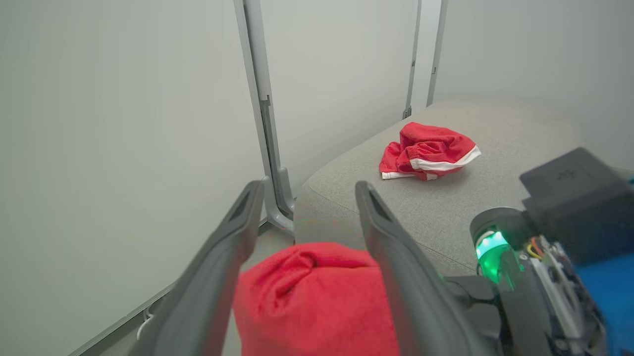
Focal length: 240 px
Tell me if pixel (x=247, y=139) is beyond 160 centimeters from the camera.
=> no
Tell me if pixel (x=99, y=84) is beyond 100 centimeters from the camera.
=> no
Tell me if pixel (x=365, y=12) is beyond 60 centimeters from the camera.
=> yes
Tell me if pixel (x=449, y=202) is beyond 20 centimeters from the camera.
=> yes
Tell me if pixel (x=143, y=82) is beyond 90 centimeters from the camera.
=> no
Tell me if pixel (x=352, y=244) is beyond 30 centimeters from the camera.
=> yes
